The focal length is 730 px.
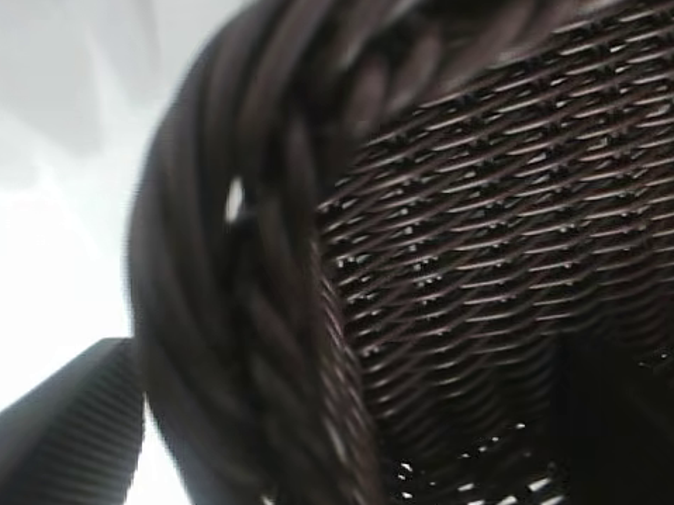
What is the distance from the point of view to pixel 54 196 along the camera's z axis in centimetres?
17.5

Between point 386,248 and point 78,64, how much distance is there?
9.4 cm

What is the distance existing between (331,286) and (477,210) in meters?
0.049

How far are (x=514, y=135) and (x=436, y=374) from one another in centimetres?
7.6

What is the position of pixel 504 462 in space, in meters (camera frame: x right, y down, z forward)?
(0.054, 0.067, 0.236)

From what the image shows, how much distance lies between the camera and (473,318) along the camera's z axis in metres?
0.223

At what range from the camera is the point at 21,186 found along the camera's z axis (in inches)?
6.78

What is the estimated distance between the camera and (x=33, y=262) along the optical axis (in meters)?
0.179

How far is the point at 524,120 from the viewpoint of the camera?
0.207 meters

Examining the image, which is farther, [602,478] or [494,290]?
[494,290]

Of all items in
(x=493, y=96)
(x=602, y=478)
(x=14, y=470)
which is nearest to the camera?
(x=14, y=470)

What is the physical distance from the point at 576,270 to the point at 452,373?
51 mm

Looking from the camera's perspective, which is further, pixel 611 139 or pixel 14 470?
pixel 611 139

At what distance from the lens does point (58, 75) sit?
0.547 feet

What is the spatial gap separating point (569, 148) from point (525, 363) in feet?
0.226

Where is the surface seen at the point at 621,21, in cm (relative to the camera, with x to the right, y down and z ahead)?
(8.2, -6.7, 20.7)

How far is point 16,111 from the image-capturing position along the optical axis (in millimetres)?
167

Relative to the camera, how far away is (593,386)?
10.6 cm

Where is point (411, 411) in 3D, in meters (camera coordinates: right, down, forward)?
(0.023, 0.049, 0.227)

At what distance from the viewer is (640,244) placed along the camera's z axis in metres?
0.232

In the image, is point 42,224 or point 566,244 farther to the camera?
point 566,244

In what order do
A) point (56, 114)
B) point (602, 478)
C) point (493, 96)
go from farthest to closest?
1. point (493, 96)
2. point (56, 114)
3. point (602, 478)

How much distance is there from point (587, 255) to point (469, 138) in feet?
0.190
